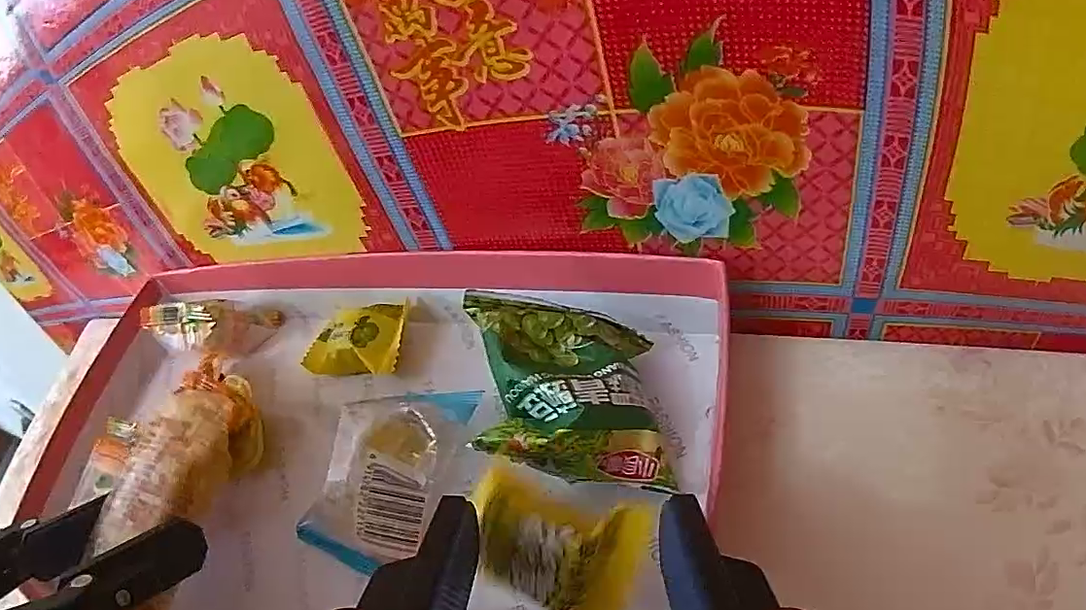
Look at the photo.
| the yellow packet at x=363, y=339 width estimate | 2.5 cm |
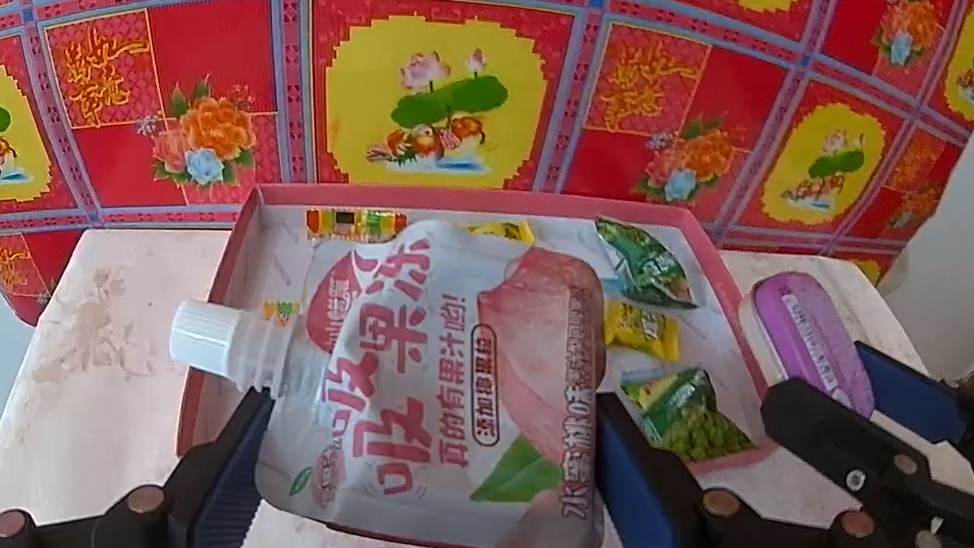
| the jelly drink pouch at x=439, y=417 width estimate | 6.5 cm |
